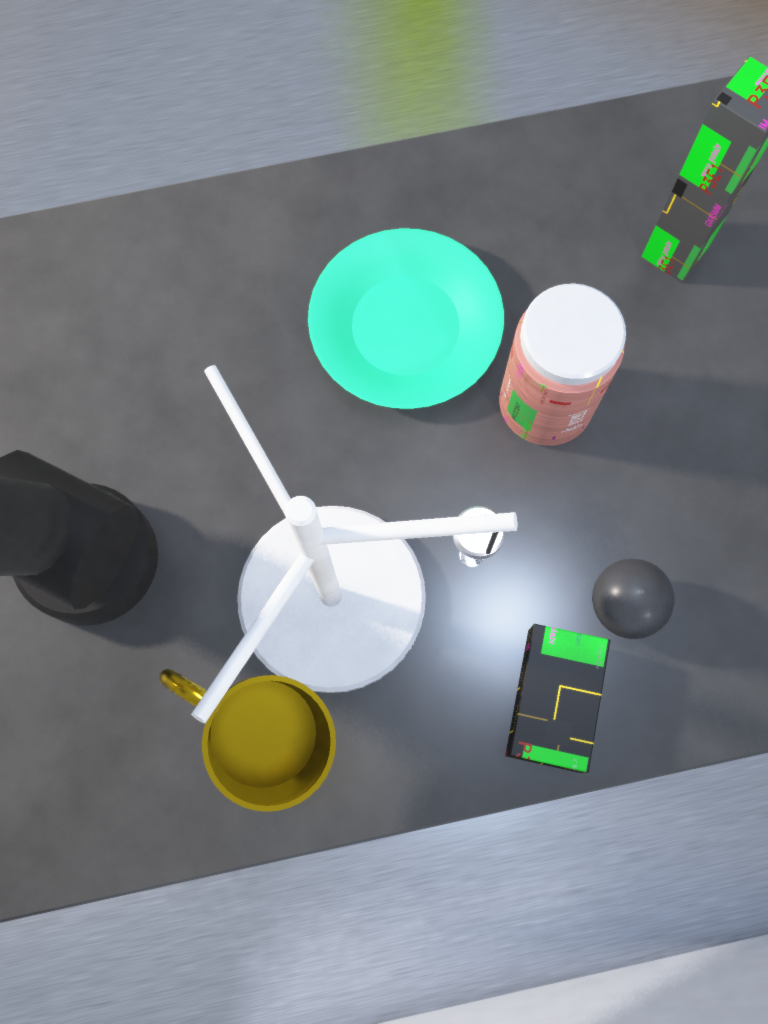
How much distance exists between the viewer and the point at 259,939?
1.39 m

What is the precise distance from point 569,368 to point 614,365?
0.125 ft

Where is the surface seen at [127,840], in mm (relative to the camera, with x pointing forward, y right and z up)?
(720, -179, -229)

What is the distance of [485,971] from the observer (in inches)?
54.01

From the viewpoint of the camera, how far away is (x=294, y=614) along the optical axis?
745 mm

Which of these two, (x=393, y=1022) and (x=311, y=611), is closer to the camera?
(x=311, y=611)

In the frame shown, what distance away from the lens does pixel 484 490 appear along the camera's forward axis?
78.1 centimetres

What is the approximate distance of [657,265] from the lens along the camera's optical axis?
823 mm

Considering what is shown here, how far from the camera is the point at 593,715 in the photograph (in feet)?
2.31

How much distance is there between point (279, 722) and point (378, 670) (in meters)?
0.10

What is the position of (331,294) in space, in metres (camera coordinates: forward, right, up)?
(0.807, -0.041, 0.170)

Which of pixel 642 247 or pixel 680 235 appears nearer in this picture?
pixel 680 235

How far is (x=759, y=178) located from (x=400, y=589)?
45.2cm

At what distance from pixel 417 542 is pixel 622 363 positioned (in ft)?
0.71

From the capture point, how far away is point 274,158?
1.69 metres

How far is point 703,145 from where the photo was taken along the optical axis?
676mm

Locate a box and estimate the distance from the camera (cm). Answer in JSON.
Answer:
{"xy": [558, 698], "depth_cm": 70.6}

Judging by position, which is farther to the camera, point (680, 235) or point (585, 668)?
point (680, 235)
